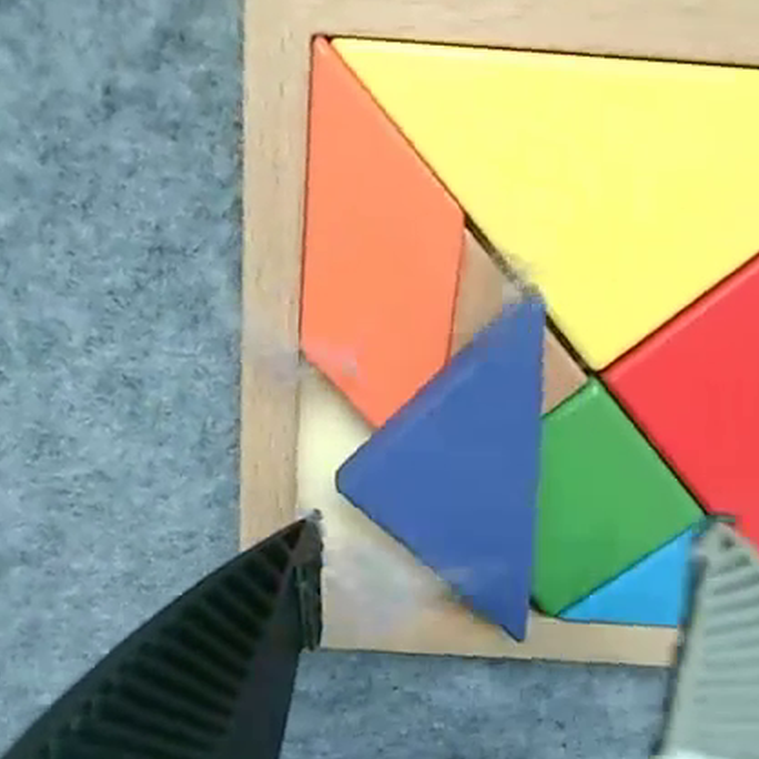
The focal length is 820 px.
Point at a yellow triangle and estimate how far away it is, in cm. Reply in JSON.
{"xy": [632, 164], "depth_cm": 12.9}
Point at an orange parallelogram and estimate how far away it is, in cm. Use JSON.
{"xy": [375, 259], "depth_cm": 13.4}
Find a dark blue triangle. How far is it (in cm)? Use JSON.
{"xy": [459, 466], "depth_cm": 14.0}
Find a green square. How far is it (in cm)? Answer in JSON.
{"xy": [605, 494], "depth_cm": 14.9}
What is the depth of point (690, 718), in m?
0.083
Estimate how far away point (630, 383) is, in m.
0.141
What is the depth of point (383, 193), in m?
0.130
